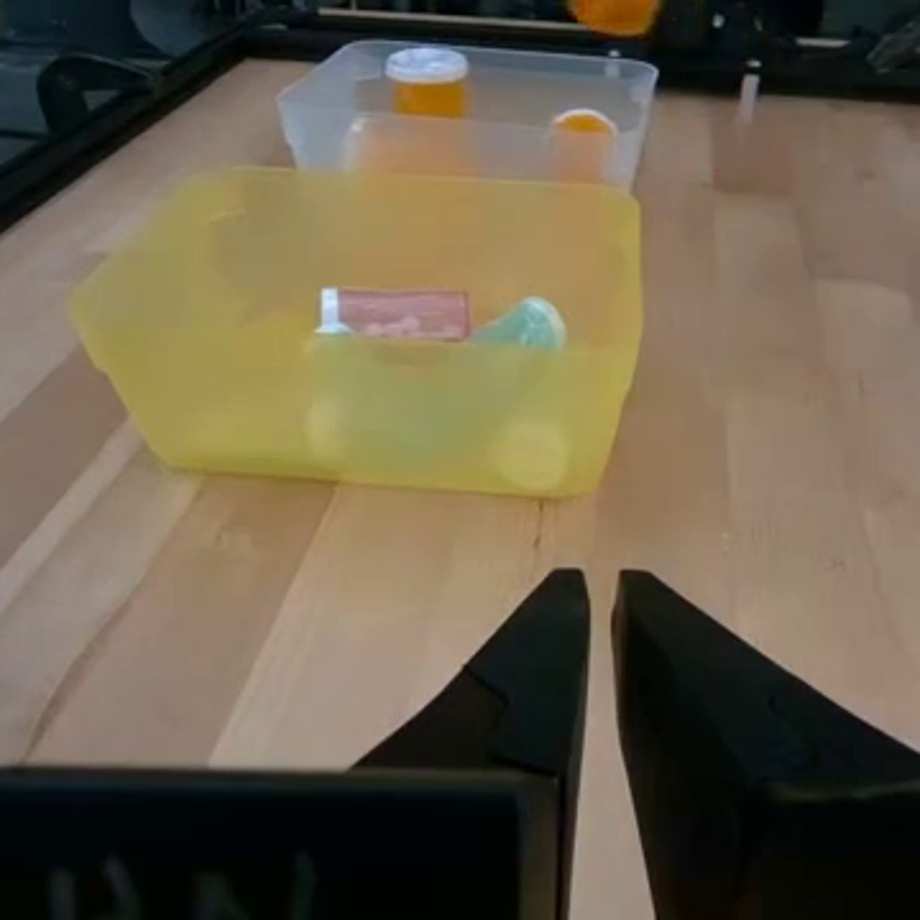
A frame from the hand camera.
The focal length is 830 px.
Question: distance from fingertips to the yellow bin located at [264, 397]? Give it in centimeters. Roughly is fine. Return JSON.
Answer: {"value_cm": 20}

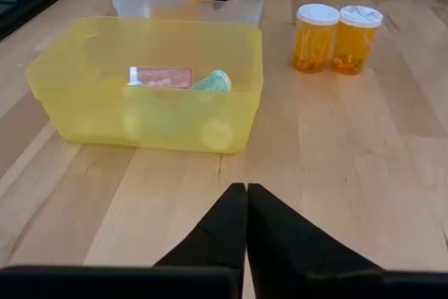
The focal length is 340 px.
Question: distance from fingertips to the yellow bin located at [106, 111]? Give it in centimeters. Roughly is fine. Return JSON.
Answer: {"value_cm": 20}

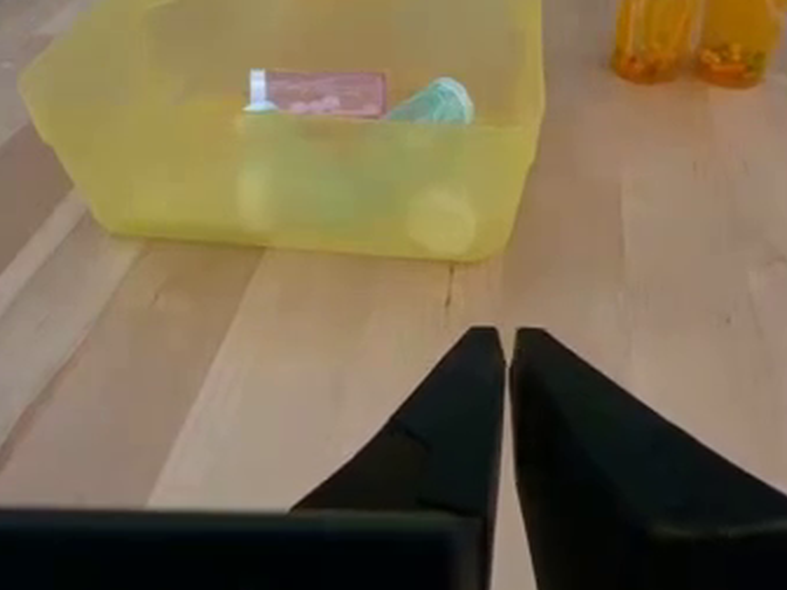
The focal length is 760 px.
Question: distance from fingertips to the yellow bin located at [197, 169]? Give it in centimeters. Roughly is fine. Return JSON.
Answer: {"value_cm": 20}

